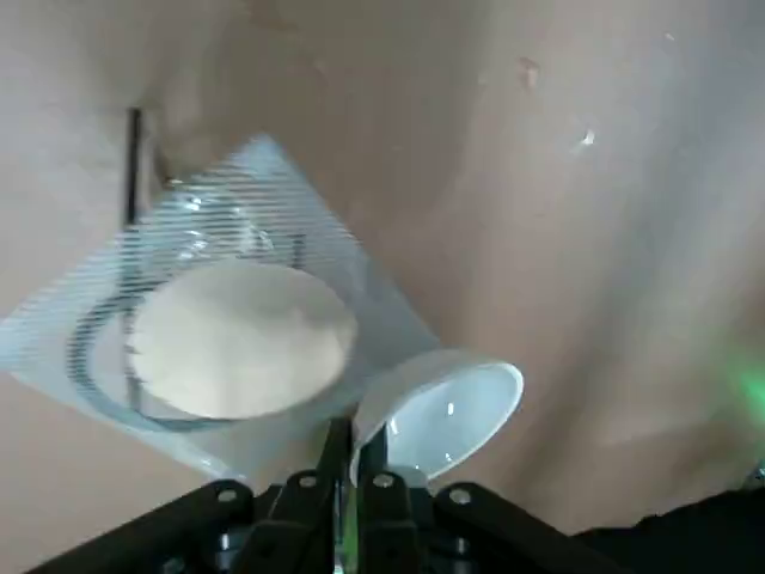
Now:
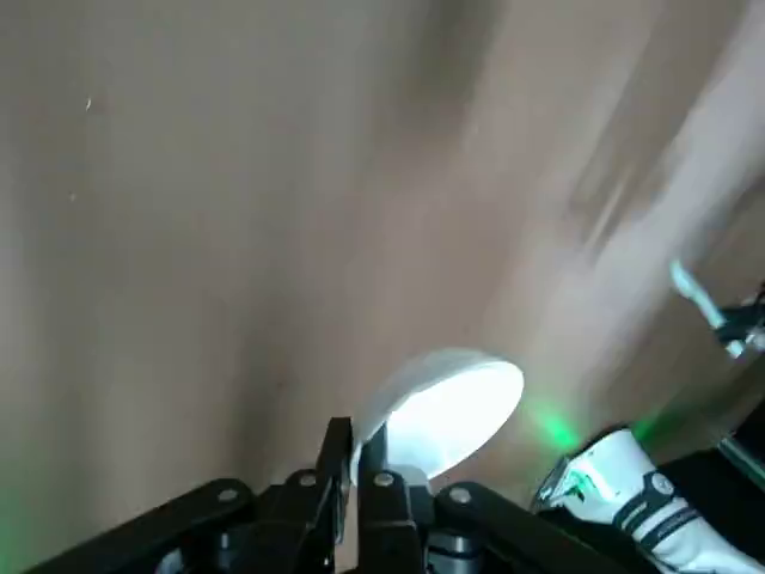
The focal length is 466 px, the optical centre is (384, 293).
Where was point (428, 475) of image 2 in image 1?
moved
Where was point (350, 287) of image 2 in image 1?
[694, 275]
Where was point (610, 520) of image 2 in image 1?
out of view
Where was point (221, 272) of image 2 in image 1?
[613, 266]
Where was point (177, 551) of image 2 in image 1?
on the gripper
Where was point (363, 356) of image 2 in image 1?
[677, 336]
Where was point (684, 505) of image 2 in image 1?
out of view
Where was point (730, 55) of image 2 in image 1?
out of view
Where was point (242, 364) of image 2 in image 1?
[593, 344]
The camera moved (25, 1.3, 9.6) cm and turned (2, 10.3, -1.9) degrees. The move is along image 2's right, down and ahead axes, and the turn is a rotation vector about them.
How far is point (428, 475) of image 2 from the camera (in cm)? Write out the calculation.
Same point in image 1: it moved, so can't triangulate
Depth by eye ≈ 17.3 cm
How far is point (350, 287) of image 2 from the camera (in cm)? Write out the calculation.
Same point in image 1: (694, 275)
Lens distortion: small
With the camera's turn undone = (694, 275) rotated by (-2, -10.3, 1.9) degrees = (585, 300)
Shift in x = 585 - 350 = 235 px
Pixels from centre = 585 - 384 = 201 px
Depth = (focal length × move right - pixels from centre × move ahead) / shift = (466 × 25 - 201 × 9.6) / 235 = (11650 - 1929.6) / 235 = 9720.4 / 235 = 41.4 cm
